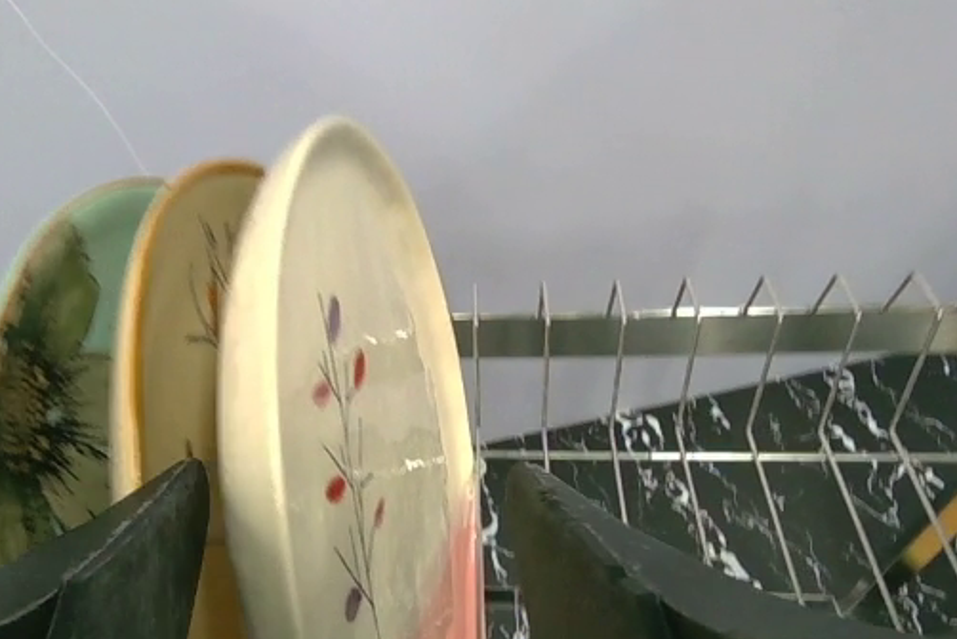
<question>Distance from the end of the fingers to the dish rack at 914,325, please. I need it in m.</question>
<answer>0.30</answer>
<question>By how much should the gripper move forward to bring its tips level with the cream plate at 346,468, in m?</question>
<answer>0.02</answer>
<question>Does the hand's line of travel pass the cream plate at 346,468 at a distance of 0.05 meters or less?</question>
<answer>yes</answer>
